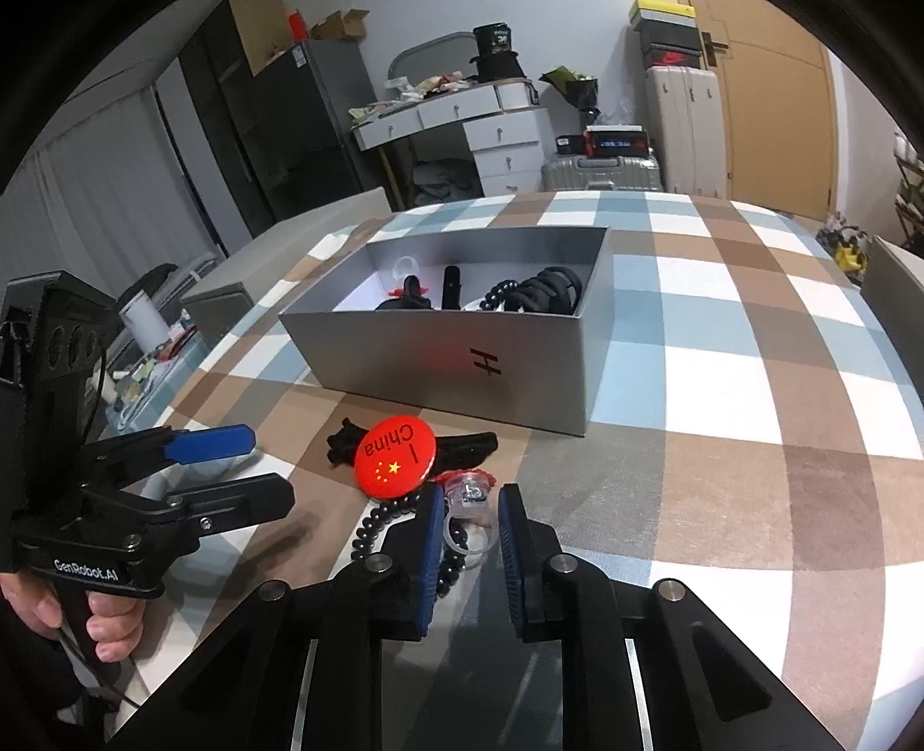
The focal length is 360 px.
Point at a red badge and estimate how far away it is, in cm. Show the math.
Location: (396, 454)
Opposite edges: (370, 497), (419, 419)
Size in pixels = √((419 - 370)² + (497 - 419)²) = 92 px
True size ≈ 4.3 cm
Depth = focal length × true size / size in pixels = 360 × 4.3 / 92 = 16.8 cm
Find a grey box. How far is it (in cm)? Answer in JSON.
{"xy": [521, 368], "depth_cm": 14.3}
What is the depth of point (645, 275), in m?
0.24
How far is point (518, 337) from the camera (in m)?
0.13
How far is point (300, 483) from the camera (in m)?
0.18
